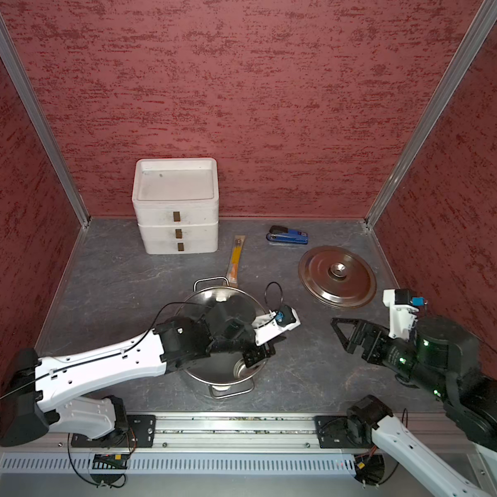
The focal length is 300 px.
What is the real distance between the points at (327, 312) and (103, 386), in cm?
74.3
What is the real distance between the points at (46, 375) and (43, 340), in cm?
63.5
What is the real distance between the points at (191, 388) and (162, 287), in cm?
34.5
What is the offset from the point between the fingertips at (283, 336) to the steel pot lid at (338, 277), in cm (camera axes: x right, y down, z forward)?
27.6, -9.1, 38.4
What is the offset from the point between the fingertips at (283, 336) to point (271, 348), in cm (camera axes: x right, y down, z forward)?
-4.4, -0.3, -8.4
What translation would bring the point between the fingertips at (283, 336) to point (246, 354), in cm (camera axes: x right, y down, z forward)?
-8.8, 1.9, -5.2
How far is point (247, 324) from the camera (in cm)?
49.0
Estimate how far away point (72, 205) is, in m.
1.179
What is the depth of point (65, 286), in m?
1.061
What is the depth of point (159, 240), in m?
1.050
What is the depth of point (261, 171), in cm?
109.4
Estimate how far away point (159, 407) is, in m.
0.791
